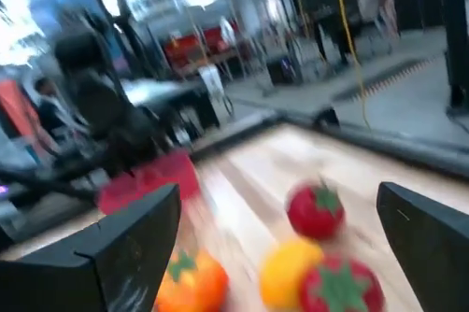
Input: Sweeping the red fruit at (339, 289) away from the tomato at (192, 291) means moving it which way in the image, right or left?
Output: Right.
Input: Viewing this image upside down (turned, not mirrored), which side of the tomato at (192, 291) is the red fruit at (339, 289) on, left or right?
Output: Left.
